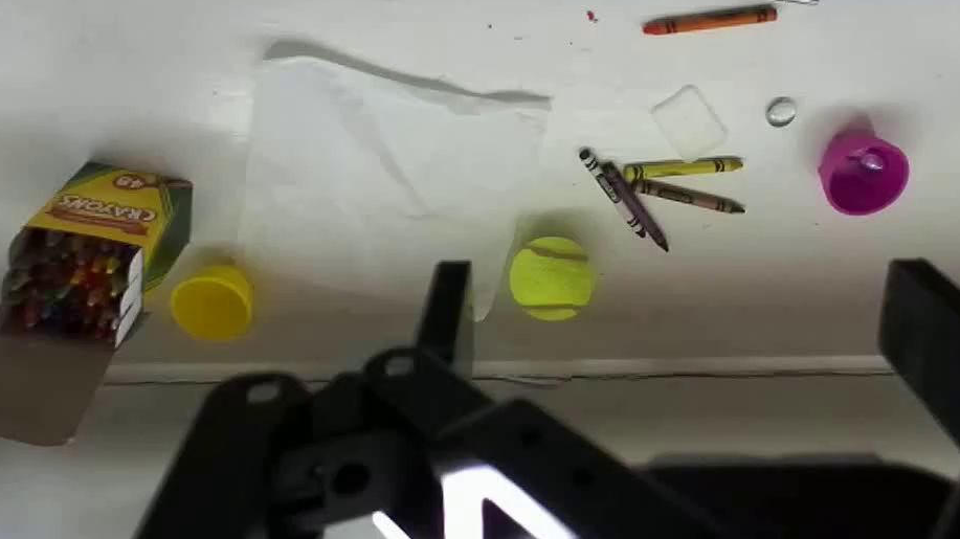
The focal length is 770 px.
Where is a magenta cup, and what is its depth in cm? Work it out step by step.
Pixel: (863, 166)
Edges: (823, 156), (898, 195)
Apparent size = √((898 − 823)² + (195 − 156)²) = 85 px
True size ≈ 5.9 cm
Distance from the camera = focal length × true size ÷ apparent size = 770 × 5.9 ÷ 85 = 53.4 cm
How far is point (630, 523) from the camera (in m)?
0.075
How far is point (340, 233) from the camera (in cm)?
59.3
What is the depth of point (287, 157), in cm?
55.7
